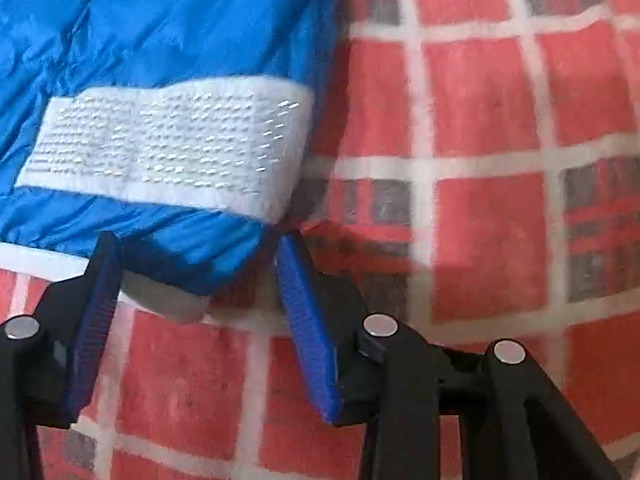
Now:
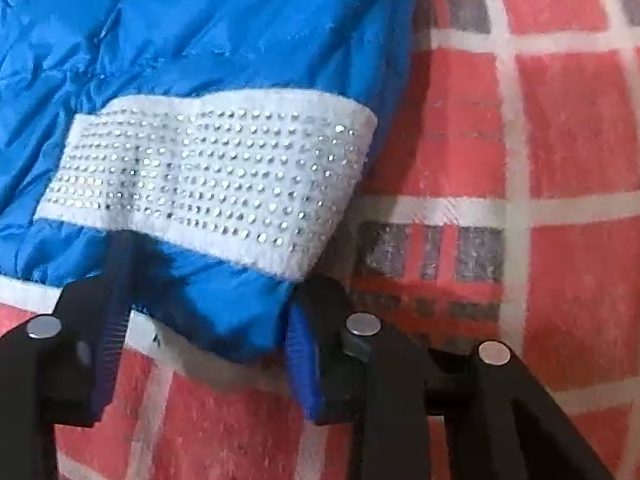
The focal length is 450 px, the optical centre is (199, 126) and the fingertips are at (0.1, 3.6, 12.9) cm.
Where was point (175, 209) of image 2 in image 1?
[144, 171]
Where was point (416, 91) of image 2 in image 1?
[339, 74]
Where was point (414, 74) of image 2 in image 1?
[337, 60]
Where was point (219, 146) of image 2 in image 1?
[187, 122]
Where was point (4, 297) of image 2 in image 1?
out of view
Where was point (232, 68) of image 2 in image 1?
[186, 61]
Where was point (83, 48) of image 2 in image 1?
[57, 42]
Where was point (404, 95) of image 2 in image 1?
[330, 77]
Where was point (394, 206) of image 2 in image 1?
[320, 164]
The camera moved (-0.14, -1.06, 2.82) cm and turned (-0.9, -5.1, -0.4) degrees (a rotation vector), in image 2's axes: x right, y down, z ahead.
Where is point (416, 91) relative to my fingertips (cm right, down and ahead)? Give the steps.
Same point in image 1: (339, 74)
Lens distortion: too large to triangulate
Depth ~ 11.9 cm
Right of the camera ~ 6.3 cm
Down from the camera ~ -1.0 cm
From the fingertips = (right, down, depth) - fingertips = (6.3, -1.0, 11.9) - (0.1, 3.6, 12.9) = (6.2, -4.6, -1.0) cm
Between the fingers? no
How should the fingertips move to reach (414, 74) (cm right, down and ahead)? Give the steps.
Same point in image 1: (337, 60)
Lens distortion: too large to triangulate
Depth ~ 12.2 cm
Right of the camera ~ 6.4 cm
Down from the camera ~ -1.6 cm
From the fingertips = (right, down, depth) - fingertips = (6.4, -1.6, 12.2) - (0.1, 3.6, 12.9) = (6.3, -5.2, -0.7) cm
Between the fingers? no
